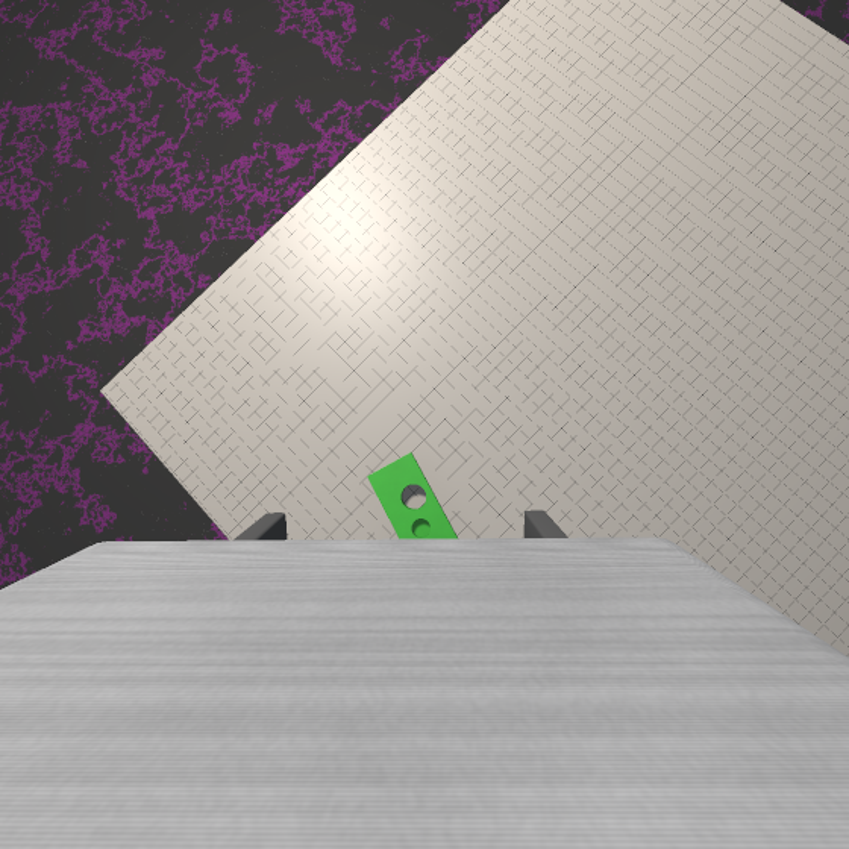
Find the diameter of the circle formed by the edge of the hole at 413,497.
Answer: 0.033 metres
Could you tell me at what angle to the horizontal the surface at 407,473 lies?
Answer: 0°
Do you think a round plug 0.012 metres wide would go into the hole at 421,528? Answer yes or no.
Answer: Yes
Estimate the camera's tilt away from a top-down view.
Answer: 8°
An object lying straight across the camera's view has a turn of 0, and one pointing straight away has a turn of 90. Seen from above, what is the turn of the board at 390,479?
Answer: 61°
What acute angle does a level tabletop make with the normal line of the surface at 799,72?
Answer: 90°
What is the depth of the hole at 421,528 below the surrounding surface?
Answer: 0.009 metres
